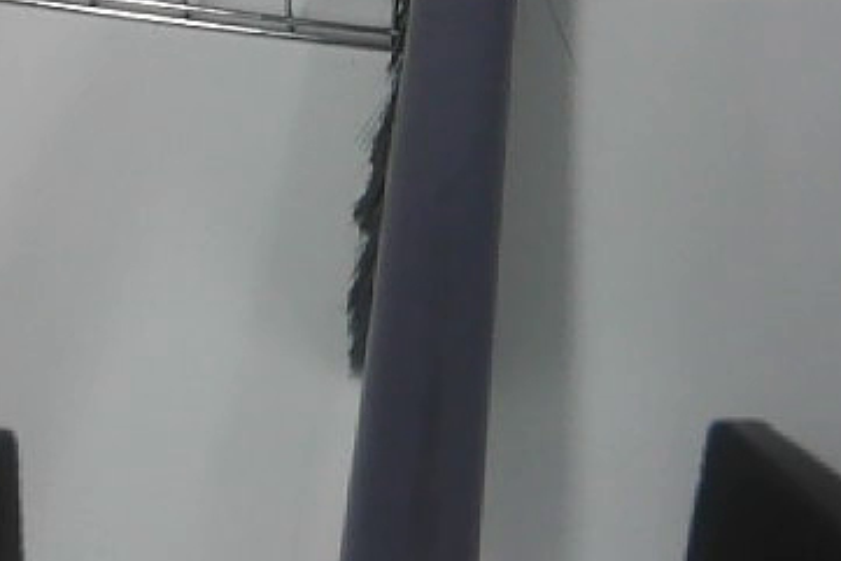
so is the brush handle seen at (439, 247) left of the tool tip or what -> No
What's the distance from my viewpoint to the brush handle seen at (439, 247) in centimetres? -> Approximately 27.7 cm
